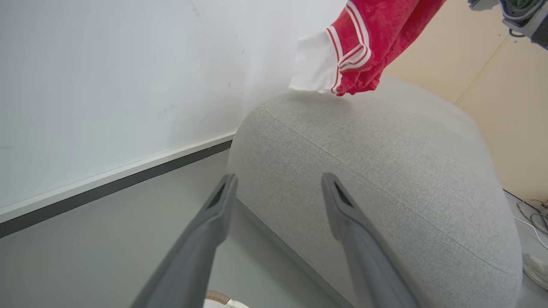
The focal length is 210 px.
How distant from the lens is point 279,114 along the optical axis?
0.408 m

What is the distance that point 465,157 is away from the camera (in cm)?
41.4

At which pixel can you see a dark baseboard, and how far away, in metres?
(106, 188), 0.513 metres

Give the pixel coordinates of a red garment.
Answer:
[363, 47]

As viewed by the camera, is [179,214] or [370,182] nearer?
[370,182]

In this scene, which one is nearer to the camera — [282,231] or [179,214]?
[282,231]

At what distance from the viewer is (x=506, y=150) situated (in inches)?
36.57

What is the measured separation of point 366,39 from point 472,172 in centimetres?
31.6

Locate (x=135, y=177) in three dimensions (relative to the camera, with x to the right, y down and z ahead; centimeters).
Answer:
(-37.9, 3.9, 56.1)

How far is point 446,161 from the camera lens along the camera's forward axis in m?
0.381

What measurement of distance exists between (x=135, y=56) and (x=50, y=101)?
16.4cm

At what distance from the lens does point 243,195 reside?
485 mm

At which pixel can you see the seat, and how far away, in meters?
[385, 171], 0.336 meters

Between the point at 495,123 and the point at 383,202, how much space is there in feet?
3.419

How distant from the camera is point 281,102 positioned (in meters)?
0.434

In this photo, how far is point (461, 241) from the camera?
28.4 cm

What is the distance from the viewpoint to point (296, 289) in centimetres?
48.7

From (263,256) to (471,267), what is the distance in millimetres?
403

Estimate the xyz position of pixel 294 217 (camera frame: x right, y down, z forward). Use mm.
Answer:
(38, 104, 403)

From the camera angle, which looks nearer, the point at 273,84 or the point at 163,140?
the point at 163,140
